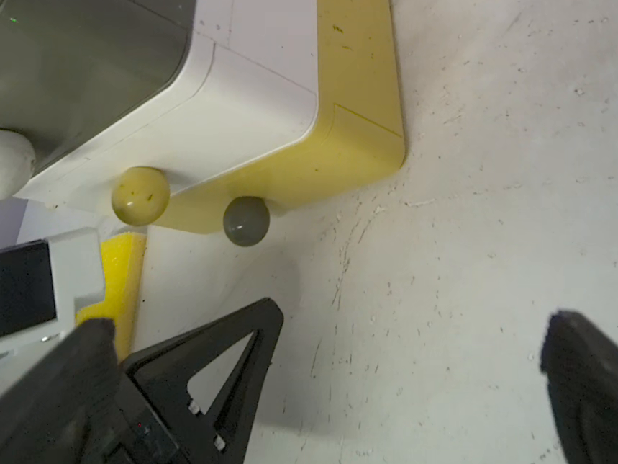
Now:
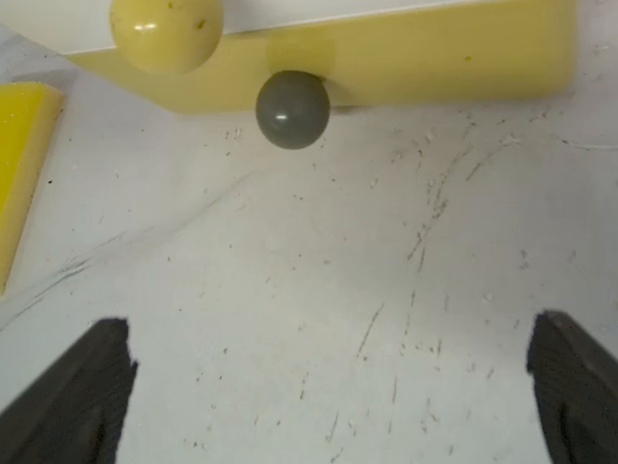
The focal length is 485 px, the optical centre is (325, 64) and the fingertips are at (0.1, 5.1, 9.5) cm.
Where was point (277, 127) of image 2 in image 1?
[236, 234]
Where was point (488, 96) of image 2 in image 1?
[359, 183]
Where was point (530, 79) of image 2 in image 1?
[366, 170]
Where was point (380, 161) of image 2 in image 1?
[314, 241]
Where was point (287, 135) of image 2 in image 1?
[244, 238]
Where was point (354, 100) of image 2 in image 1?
[282, 206]
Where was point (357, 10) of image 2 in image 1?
[235, 165]
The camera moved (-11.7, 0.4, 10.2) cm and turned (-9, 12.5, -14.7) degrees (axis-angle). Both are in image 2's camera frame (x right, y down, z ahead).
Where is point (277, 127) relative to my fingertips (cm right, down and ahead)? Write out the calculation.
Same point in image 1: (236, 234)
Lens distortion: small
Without the rotation = (236, 234) rotated by (9, -12.5, 14.7) degrees = (94, 120)
Parallax in x = 94 - 277 = -183 px
Pixels from centre = 94 - 325 = -231 px
Depth = (focal length * move right - pixels from centre * move ahead) / parallax = (485 * (-11.7) - (-231) * 10.2) / (-183) = (-5674.5 - (-2356.2)) / (-183) = -3318.3 / (-183) = 18.1 cm
Right of the camera ≈ -1.8 cm
Down from the camera ≈ 2.2 cm
From the fingertips = (right, down, depth) - fingertips = (-1.8, 2.2, 18.1) - (0.1, 5.1, 9.5) = (-1.9, -2.9, 8.6) cm
Would closing now pinch that exact spot? no
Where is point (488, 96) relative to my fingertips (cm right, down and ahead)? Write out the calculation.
Same point in image 1: (359, 183)
Lens distortion: small
Without the rotation = (359, 183) rotated by (9, -12.5, 14.7) degrees = (233, 97)
Parallax in x = 233 - 488 = -255 px
Pixels from centre = 233 - 325 = -92 px
Depth = (focal length * move right - pixels from centre * move ahead) / parallax = (485 * (-11.7) - (-92) * 10.2) / (-255) = (-5674.5 - (-938.4)) / (-255) = -4736.1 / (-255) = 18.6 cm
Right of the camera = (x - centre x) * depth / focal length = (488 - 325) * 18.6 / 485 = 6.3 cm
Down from the camera = (y - centre y) * depth / focal length = (96 - 64) * 18.6 / 485 = 1.2 cm
From the fingertips = (right, down, depth) - fingertips = (6.3, 1.2, 18.6) - (0.1, 5.1, 9.5) = (6.2, -3.9, 9.1) cm
Would closing now pinch that exact spot? no
